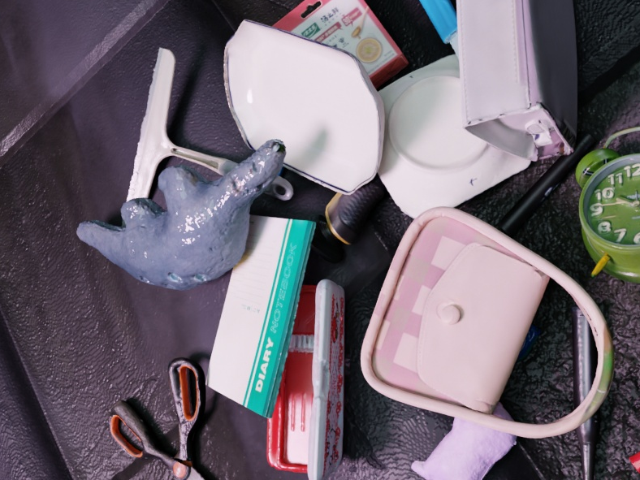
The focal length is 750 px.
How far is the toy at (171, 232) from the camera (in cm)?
87.5
